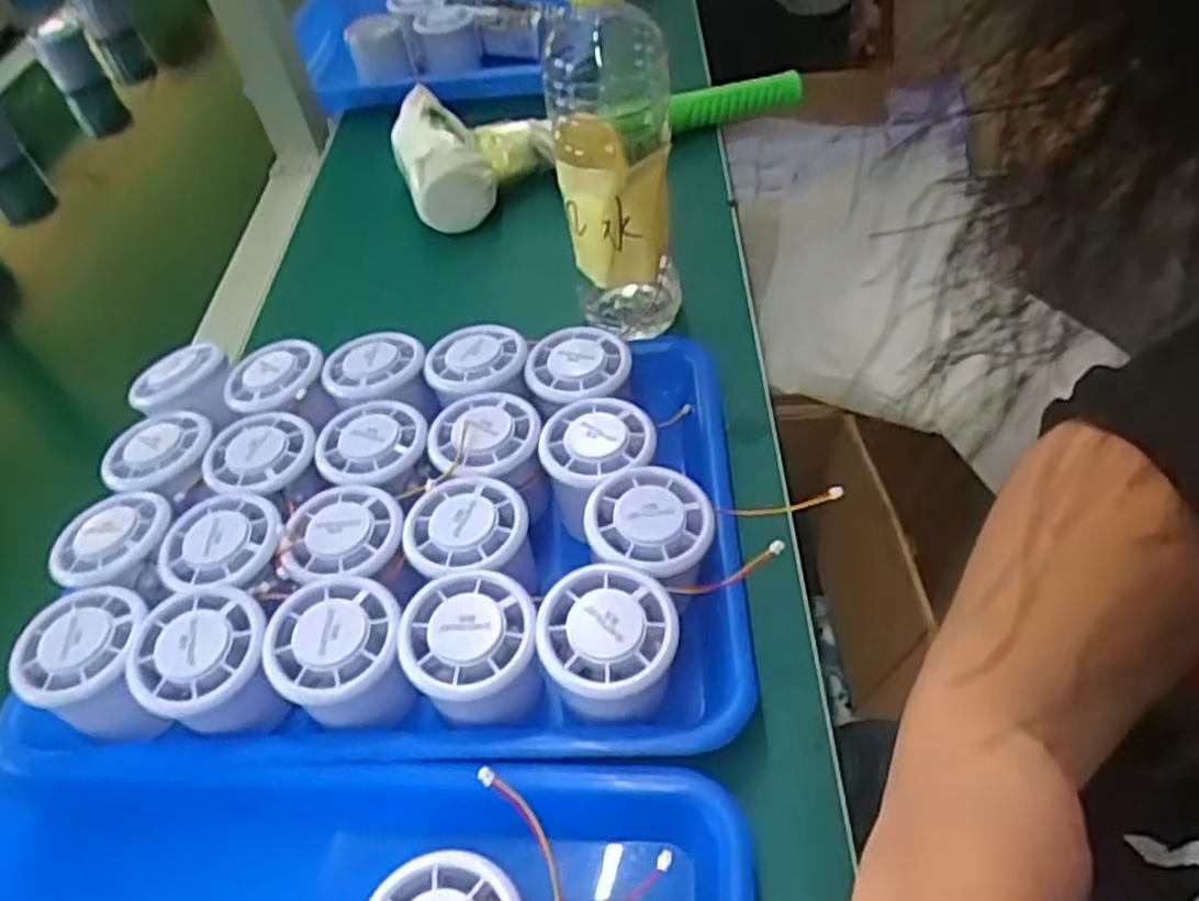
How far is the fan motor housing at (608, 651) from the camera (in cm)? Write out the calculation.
Endpoints: (605, 562), (605, 721)
Actual span ≈ 6.6 cm
Apparent span = 721 - 562 = 159 px
Focal length ≈ 860 px
Distance from the camera = focal length × actual span / apparent span = 860 × 6.6 / 159 = 35.7 cm
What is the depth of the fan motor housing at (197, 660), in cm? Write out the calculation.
Endpoints: (136, 700), (284, 700)
Actual span ≈ 6.4 cm
Apparent span = 284 - 136 = 148 px
Distance from the camera = focal length × actual span / apparent span = 860 × 6.4 / 148 = 37.2 cm
